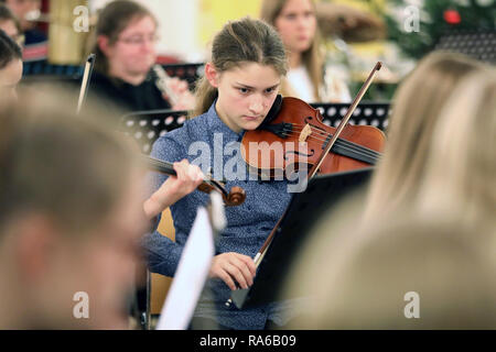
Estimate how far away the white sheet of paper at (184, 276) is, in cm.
577.0
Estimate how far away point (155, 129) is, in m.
6.843
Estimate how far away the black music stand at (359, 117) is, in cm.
688.4
